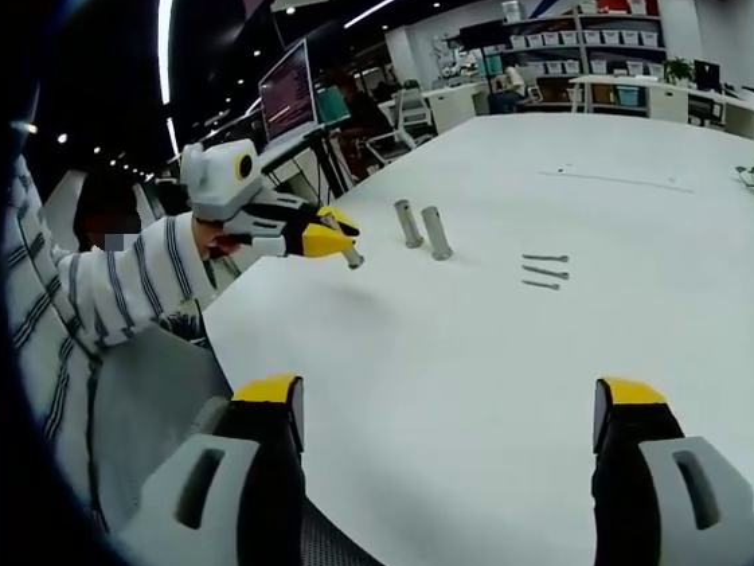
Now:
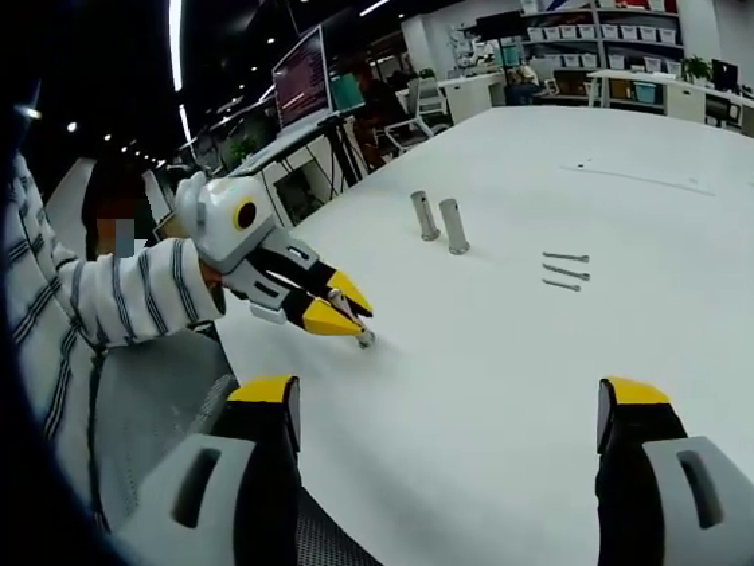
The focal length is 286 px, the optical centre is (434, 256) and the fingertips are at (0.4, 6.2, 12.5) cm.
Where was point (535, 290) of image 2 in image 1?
[516, 292]
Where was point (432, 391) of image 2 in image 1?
[421, 393]
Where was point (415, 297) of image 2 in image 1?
[402, 303]
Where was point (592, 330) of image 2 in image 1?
[572, 328]
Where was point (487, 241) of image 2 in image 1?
[469, 246]
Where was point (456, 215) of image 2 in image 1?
[438, 222]
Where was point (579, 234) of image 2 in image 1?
[560, 237]
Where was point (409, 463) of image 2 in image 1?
[402, 463]
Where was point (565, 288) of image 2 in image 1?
[544, 287]
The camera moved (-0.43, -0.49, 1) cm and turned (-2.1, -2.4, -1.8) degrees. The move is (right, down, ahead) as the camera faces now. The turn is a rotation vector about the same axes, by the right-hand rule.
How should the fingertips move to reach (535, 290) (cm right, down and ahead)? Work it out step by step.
In image 1: (516, 292)
Lens distortion: small
Without the rotation = (516, 292) rotated by (2.1, 2.4, 1.8) degrees = (528, 285)
Disparity in x = 528 - 535 = -7 px, too small to triangulate
Estimated depth: about 26.4 cm
Right of the camera: about 9.8 cm
Down from the camera: about 3.3 cm
From the fingertips = (right, down, depth) - fingertips = (9.8, 3.3, 26.4) - (0.4, 6.2, 12.5) = (9.4, -2.9, 13.9) cm
Between the fingers? no
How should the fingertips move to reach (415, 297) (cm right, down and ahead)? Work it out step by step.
In image 1: (402, 303)
Lens distortion: small
Without the rotation = (402, 303) rotated by (2.1, 2.4, 1.8) degrees = (413, 291)
Disparity in y = 291 - 297 = -6 px, too small to triangulate
Estimated depth: about 30.0 cm
Right of the camera = (x - centre x) * depth / focal length = (415 - 434) * 30.0 / 286 = -2.0 cm
Down from the camera = (y - centre y) * depth / focal length = (297 - 256) * 30.0 / 286 = 4.3 cm
From the fingertips = (right, down, depth) - fingertips = (-2.0, 4.3, 30.0) - (0.4, 6.2, 12.5) = (-2.4, -1.9, 17.5) cm
Between the fingers? no
